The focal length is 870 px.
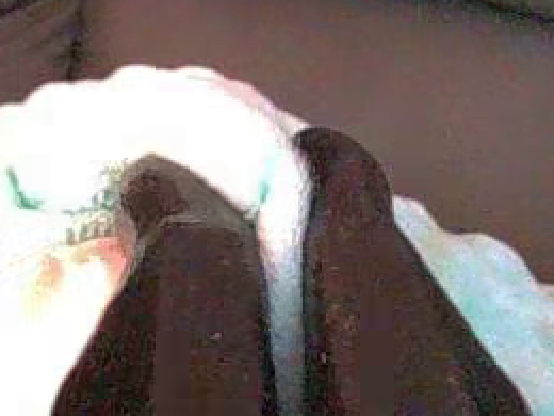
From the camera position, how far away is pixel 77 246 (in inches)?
4.54

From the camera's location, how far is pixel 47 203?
0.12 meters

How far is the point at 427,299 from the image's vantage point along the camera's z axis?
75mm

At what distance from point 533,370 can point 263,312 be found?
5.1 centimetres

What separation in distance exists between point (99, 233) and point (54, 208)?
0.01 meters

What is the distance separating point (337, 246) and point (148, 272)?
17 mm

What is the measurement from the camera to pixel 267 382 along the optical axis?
0.07 m

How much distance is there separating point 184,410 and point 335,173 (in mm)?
34

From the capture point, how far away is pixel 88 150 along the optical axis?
0.381 feet

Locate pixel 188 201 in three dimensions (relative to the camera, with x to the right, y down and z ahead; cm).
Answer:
(-0.9, -0.1, 9.1)

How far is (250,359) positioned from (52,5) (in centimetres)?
67.3

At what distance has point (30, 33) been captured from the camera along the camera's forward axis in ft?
2.25

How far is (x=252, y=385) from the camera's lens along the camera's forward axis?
0.217 feet

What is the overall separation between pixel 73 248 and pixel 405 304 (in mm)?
57

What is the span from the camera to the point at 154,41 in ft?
2.29

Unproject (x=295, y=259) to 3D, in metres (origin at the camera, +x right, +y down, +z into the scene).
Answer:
(0.001, 0.005, 0.083)

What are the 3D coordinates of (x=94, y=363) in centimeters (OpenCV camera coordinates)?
(-1.5, 1.2, 6.9)

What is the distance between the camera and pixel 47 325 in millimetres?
117
